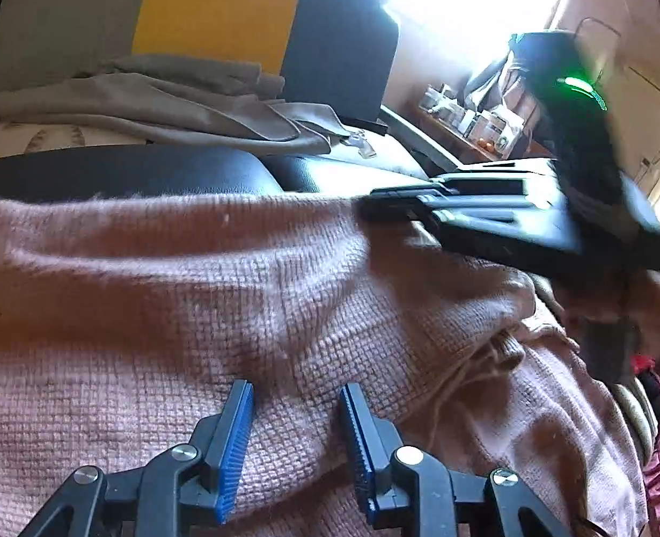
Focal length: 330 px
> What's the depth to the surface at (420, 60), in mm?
1188 mm
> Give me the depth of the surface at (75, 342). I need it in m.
0.103 m
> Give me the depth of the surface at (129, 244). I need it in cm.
12.9 cm
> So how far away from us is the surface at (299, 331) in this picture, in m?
0.132 m
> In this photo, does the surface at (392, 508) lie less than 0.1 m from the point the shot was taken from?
yes
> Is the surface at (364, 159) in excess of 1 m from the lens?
no
